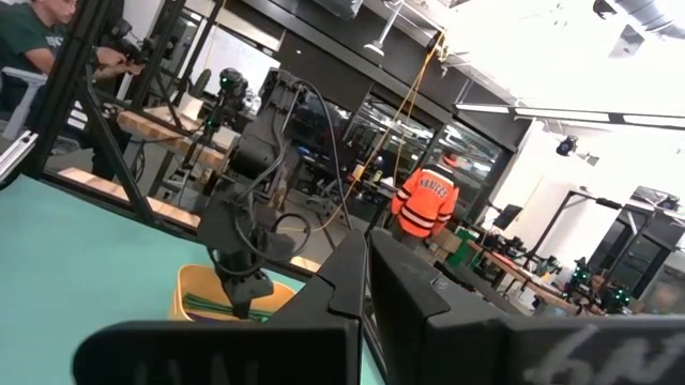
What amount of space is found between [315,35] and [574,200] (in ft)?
10.79

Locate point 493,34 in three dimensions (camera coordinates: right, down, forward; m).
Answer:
(1.541, -1.553, 3.455)

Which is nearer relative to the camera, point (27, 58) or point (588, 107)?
point (27, 58)

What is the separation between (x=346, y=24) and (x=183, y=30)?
1777 millimetres

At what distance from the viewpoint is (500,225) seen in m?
3.79

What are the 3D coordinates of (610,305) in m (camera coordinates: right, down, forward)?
(2.292, 0.993, 2.902)

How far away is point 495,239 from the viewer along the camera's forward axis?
3.50 m

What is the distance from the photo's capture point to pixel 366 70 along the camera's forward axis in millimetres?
4198

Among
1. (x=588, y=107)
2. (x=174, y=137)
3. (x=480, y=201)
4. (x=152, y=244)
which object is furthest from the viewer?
(x=480, y=201)

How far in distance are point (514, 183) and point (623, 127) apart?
2.21 metres

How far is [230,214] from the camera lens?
1.346 ft

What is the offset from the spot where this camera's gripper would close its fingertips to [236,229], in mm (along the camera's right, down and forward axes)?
(-136, 30, 303)

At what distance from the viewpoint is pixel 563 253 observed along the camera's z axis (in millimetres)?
3509

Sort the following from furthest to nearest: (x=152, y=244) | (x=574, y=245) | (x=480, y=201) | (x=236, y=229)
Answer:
(x=480, y=201)
(x=574, y=245)
(x=152, y=244)
(x=236, y=229)

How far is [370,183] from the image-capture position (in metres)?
4.00

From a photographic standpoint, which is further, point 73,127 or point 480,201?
point 480,201

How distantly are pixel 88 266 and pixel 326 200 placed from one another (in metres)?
3.63

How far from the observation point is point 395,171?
4.67 metres

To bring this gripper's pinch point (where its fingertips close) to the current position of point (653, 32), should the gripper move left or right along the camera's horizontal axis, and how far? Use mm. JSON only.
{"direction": "right", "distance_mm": 1620}

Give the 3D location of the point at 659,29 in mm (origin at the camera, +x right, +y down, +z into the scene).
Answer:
(1624, -811, 1743)

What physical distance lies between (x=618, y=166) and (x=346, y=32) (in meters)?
3.44

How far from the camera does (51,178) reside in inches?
25.74

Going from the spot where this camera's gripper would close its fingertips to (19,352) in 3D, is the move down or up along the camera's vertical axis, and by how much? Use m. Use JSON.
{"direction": "down", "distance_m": 0.149}

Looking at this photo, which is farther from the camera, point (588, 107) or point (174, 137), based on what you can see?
point (588, 107)

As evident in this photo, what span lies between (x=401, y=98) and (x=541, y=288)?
8.851ft

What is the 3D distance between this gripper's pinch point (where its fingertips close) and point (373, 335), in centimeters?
67.1

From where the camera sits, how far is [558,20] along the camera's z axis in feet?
9.27
